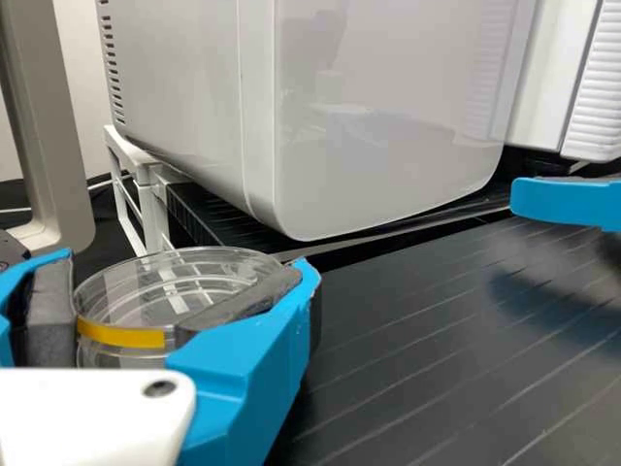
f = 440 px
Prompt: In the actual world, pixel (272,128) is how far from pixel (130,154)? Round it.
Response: Somewhere around 35 centimeters.

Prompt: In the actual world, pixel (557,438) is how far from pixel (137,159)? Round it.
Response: Somewhere around 48 centimeters.

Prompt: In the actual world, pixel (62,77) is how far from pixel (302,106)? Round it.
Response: Somewhere around 13 centimeters.

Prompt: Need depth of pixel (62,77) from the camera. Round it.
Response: 25 centimeters from the camera.

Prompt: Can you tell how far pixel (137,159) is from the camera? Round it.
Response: Its depth is about 51 centimeters.

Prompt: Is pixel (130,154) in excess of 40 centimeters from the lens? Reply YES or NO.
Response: YES

